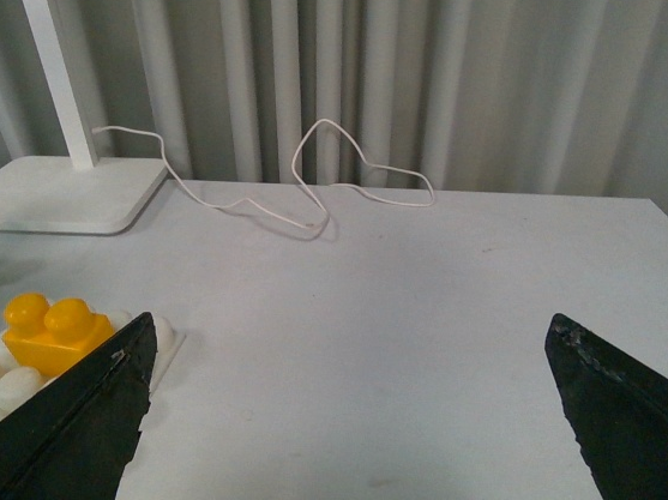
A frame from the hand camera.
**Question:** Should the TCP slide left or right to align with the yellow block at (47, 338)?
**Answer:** left

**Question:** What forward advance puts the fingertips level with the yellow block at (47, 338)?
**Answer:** 143 mm

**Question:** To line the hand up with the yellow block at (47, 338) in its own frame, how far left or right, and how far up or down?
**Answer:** 169 mm to the left, then 145 mm down

